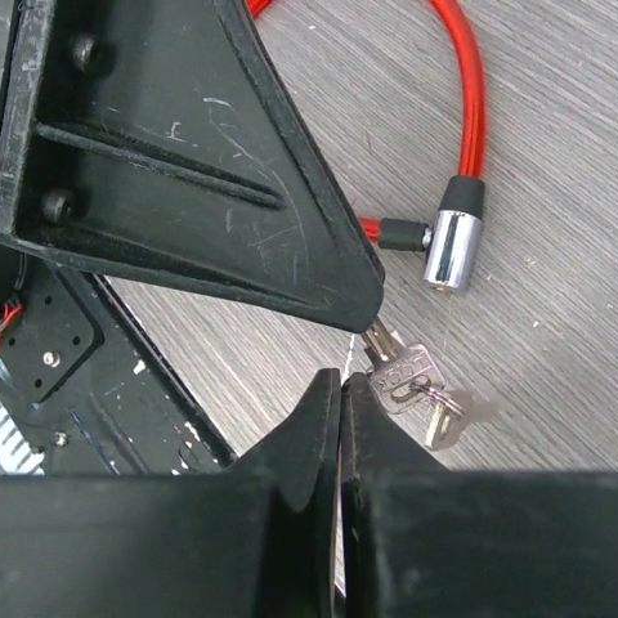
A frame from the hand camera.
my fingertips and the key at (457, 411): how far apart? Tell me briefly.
Approximately 15.5 centimetres.
